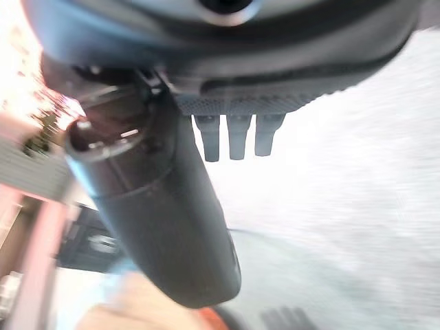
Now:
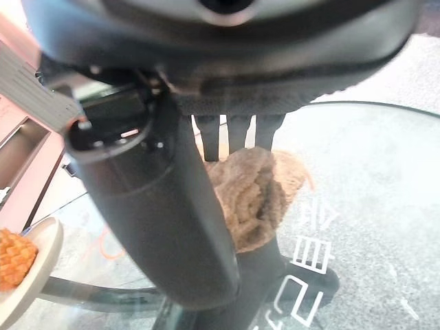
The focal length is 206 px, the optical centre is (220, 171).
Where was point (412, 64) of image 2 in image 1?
hidden
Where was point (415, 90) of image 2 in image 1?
[385, 95]
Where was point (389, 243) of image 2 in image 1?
[404, 293]
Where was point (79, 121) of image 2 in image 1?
on the gripper
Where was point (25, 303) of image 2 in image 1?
out of view
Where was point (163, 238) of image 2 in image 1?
on the gripper
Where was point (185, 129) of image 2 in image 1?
on the gripper
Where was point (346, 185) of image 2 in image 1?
[340, 222]
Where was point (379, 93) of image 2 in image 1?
[348, 105]
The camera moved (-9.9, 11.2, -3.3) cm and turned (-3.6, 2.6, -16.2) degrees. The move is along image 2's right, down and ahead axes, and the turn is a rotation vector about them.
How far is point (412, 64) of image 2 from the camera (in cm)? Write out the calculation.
Same point in image 1: hidden, so can't triangulate
Depth by eye ≈ 59.4 cm
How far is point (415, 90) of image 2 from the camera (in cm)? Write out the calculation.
Same point in image 1: (385, 95)
Lens distortion: small
Without the rotation = (385, 95) rotated by (3.6, -2.6, 16.2) degrees = (389, 131)
Disparity in y = 131 − 90 = 41 px
Pixels from centre = 131 − 171 = -40 px
Depth = (focal length × move down − pixels from centre × move ahead) ÷ disparity = (206 × 11.2 − (-40) × (-3.3)) ÷ 41 = (2307.2 − 132) ÷ 41 = 2175.2 ÷ 41 = 53.1 cm
